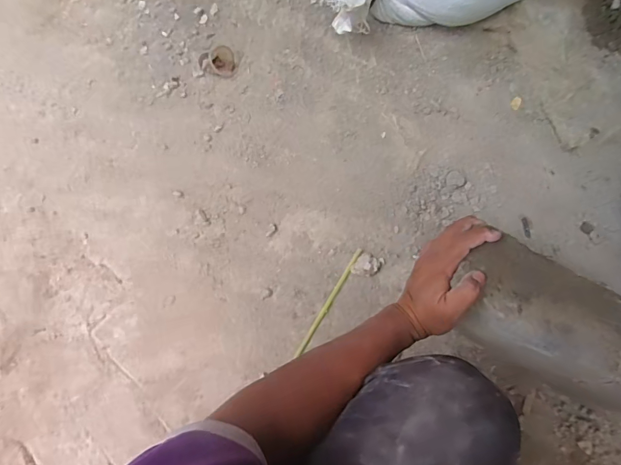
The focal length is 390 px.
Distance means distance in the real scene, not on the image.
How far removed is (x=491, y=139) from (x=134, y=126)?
0.78 meters

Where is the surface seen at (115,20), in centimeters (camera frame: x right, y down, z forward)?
(-49.1, -55.3, 109.5)

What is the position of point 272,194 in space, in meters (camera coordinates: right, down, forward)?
(-0.068, -0.078, 0.814)

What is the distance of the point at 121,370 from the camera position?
825 millimetres

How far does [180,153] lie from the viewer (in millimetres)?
898

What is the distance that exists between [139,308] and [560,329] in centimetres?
76.0

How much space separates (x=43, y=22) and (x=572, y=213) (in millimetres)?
1367

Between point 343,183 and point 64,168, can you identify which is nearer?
point 343,183

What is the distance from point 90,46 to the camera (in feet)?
3.56

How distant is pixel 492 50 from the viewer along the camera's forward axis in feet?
2.12

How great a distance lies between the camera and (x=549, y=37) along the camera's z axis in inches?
21.92

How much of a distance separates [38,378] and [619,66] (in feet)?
3.95

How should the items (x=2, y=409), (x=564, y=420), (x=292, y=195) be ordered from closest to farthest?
(x=564, y=420) → (x=292, y=195) → (x=2, y=409)

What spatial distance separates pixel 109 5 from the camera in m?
1.12

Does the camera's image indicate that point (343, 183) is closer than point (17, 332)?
Yes

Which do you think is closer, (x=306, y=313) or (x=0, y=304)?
(x=306, y=313)

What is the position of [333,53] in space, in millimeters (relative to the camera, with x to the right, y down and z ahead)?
(51, -356, 768)

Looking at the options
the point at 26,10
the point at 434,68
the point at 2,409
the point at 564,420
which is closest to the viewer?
the point at 564,420

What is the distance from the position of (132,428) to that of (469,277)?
2.275ft

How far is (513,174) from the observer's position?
621mm

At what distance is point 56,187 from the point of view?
993 millimetres

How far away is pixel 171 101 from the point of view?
0.96 meters

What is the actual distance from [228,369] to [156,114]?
23.20 inches
